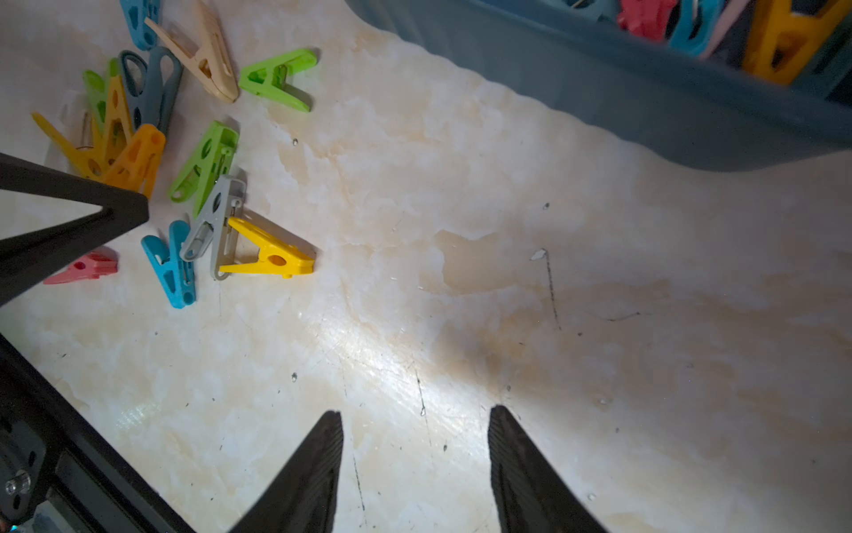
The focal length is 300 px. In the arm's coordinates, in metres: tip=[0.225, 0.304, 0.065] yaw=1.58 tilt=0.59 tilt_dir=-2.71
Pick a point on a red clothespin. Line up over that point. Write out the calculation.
Red clothespin: at (93, 265)
Going straight down, the gripper lands at: (448, 377)
Gap right in the picture: about -0.236 m
Gap up in the picture: about 0.053 m
Picture right, in the arm's axes = (cos(yaw), sin(yaw)) = (cos(1.58), sin(1.58)) = (-0.009, 1.000)
Picture up, in the arm's axes = (-sin(yaw), cos(yaw)) = (-1.000, -0.009)
Move = gap right * picture right + gap up * picture up = -0.236 * (-0.009, 1.000) + 0.053 * (-1.000, -0.009) = (-0.051, -0.236) m
Goal = tip + move = (0.225, 0.304) + (-0.051, -0.236) = (0.174, 0.068) m
Distance to move = sqrt((-0.051)^2 + (-0.236)^2) = 0.241 m
Lined up already (within 0.02 m)? 0.241 >= 0.02, so no
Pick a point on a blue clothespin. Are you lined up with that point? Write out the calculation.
Blue clothespin: at (149, 102)
Going straight down, the gripper lands at: (448, 377)
Gap right in the picture: about -0.183 m
Gap up in the picture: about 0.146 m
Picture right, in the arm's axes = (cos(yaw), sin(yaw)) = (cos(1.58), sin(1.58)) = (-0.009, 1.000)
Picture up, in the arm's axes = (-sin(yaw), cos(yaw)) = (-1.000, -0.009)
Move = gap right * picture right + gap up * picture up = -0.183 * (-0.009, 1.000) + 0.146 * (-1.000, -0.009) = (-0.144, -0.184) m
Goal = tip + move = (0.225, 0.304) + (-0.144, -0.184) = (0.081, 0.120) m
Distance to move = sqrt((-0.144)^2 + (-0.184)^2) = 0.234 m
Lined up (within 0.02 m)? 0.234 >= 0.02, so no
